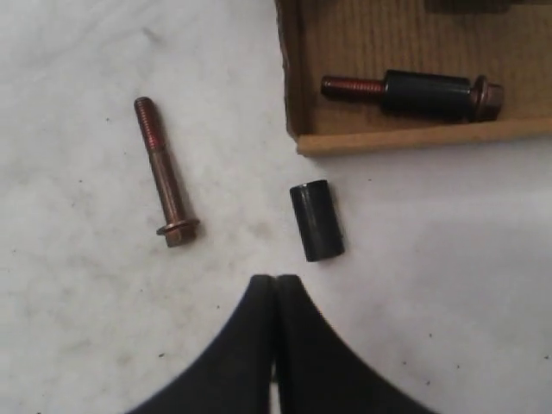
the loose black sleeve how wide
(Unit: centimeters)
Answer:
1.7 centimeters
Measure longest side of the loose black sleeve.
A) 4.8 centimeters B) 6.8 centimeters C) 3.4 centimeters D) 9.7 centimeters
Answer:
C) 3.4 centimeters
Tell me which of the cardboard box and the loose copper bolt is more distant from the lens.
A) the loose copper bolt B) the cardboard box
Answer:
A) the loose copper bolt
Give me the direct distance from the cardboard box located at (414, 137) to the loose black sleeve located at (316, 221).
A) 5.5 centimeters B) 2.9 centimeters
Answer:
A) 5.5 centimeters
